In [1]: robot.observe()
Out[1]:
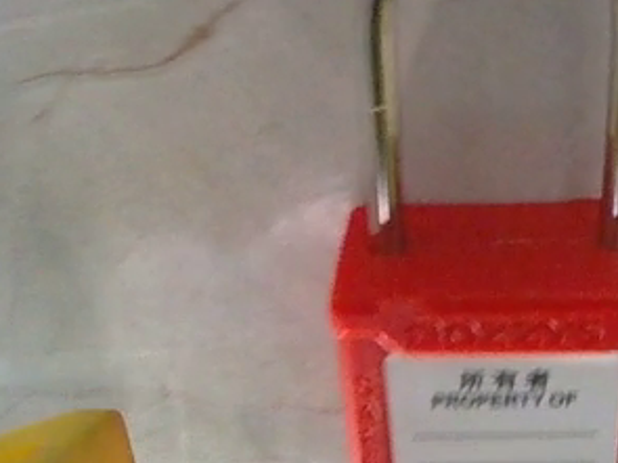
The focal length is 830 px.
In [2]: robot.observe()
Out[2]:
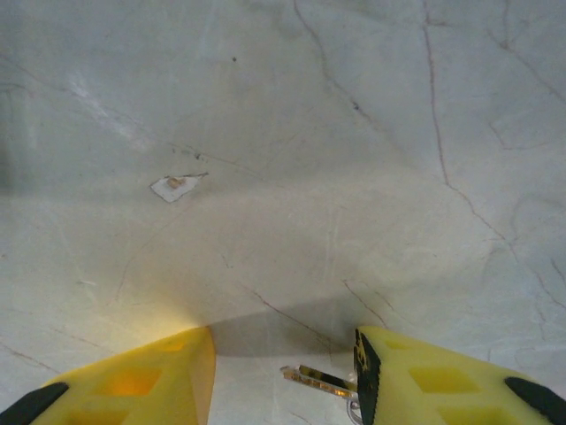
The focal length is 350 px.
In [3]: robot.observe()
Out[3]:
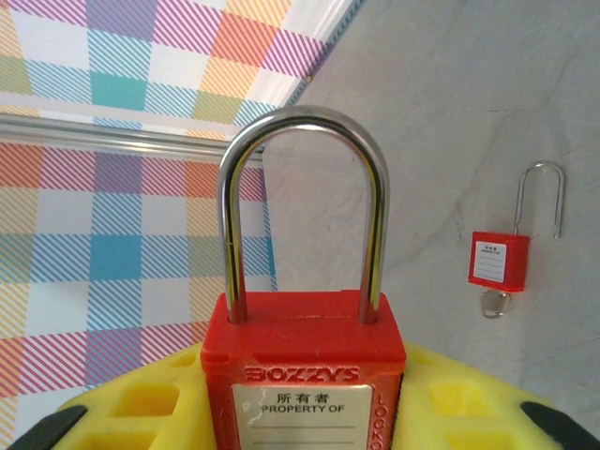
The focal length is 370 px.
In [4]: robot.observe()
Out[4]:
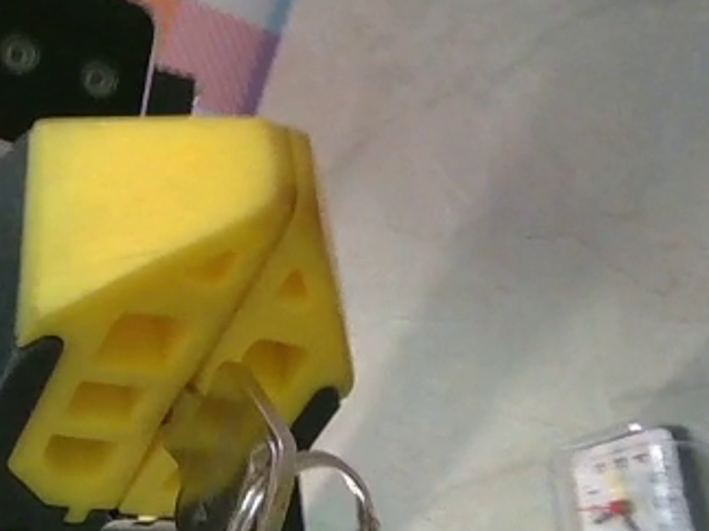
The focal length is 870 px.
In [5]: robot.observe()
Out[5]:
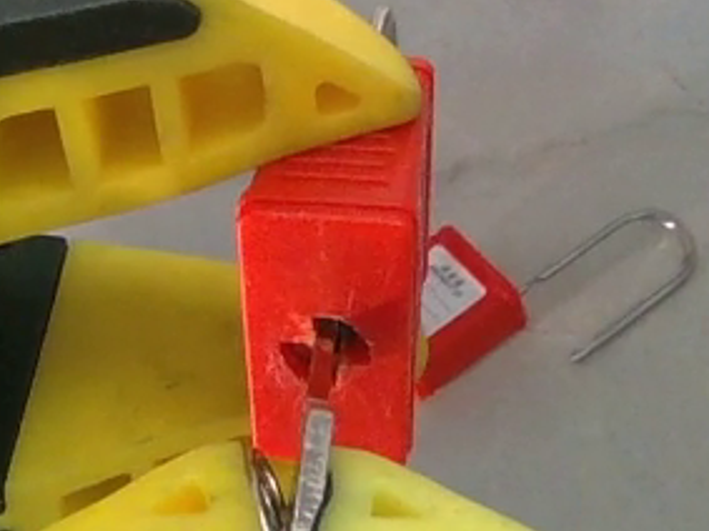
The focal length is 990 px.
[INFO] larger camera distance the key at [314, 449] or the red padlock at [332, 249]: red padlock
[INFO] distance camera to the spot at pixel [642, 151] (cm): 35.9
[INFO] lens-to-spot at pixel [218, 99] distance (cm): 11.3
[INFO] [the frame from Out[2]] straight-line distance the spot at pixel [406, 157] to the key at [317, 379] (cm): 6.6
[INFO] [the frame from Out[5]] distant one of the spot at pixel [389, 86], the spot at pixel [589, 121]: spot at pixel [589, 121]
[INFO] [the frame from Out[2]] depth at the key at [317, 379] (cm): 9.7
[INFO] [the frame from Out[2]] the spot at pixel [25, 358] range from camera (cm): 9.4
